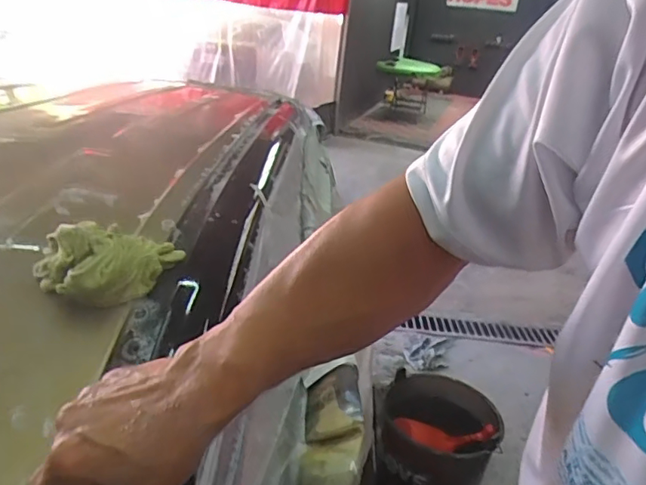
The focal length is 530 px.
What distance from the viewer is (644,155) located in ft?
0.73

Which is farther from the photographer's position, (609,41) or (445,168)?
(445,168)

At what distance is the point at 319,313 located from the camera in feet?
1.14

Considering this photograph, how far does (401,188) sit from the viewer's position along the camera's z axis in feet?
1.15

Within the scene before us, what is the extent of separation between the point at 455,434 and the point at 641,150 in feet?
4.24

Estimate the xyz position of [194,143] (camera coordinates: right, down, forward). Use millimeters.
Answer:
(-265, -205, 1100)

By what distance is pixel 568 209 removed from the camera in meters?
0.29

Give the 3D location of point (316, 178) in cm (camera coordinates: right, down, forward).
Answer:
(-1.7, -17.0, 141.8)

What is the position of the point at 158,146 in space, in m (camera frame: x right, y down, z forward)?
(-0.332, -0.192, 1.075)

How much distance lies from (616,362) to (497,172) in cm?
12.0

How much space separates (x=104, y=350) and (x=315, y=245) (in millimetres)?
265

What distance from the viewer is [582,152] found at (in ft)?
0.85

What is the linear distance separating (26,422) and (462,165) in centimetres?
37.7

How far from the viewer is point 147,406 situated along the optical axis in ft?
1.11

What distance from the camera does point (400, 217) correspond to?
1.136 ft

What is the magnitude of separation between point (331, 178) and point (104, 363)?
114.5cm

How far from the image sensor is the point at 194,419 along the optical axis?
333 millimetres

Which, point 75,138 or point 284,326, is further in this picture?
point 75,138

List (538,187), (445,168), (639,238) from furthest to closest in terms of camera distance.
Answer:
(445,168) > (538,187) > (639,238)

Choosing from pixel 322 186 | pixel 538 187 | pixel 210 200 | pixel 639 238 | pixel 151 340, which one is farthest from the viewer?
pixel 322 186

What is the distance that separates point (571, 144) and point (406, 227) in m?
0.12

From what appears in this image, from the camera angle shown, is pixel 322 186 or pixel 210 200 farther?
pixel 322 186

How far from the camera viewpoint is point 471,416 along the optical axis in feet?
4.58
